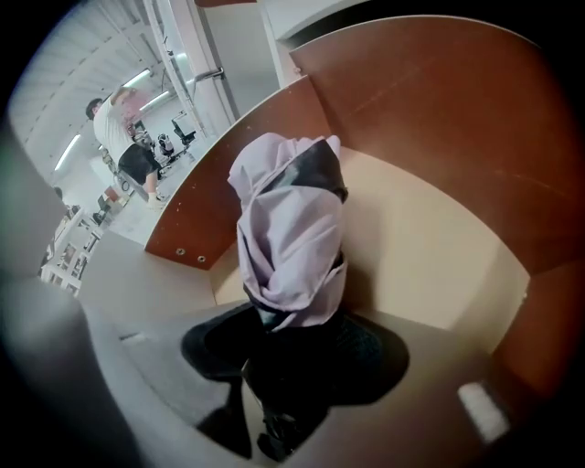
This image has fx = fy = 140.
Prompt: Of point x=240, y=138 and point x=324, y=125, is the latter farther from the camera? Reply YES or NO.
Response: YES

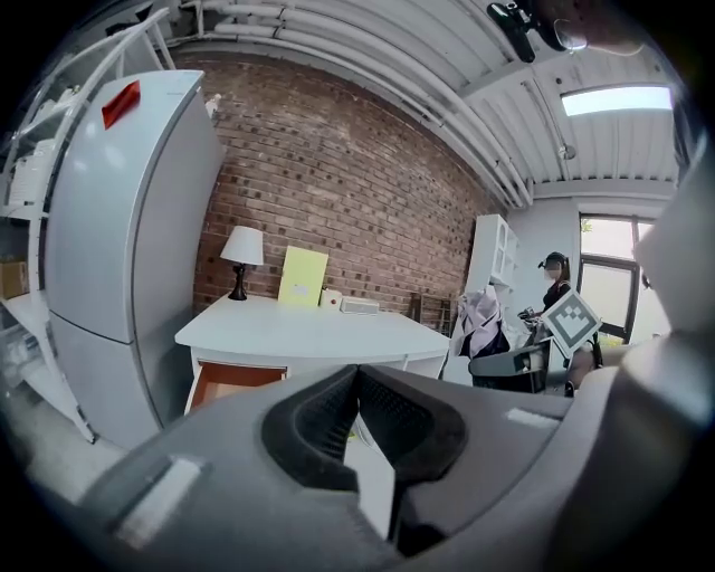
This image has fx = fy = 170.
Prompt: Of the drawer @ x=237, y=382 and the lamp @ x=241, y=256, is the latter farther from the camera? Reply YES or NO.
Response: YES

